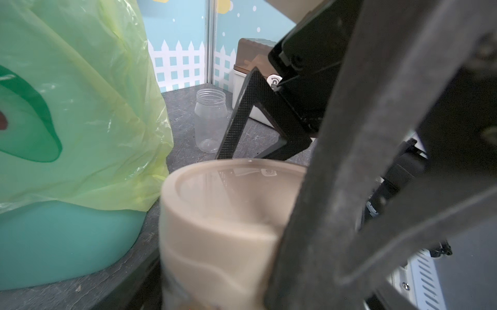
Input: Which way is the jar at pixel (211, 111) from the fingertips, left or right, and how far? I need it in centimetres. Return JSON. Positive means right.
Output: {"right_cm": -8.3}
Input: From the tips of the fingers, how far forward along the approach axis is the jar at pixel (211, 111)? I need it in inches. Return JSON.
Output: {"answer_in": 11.7}
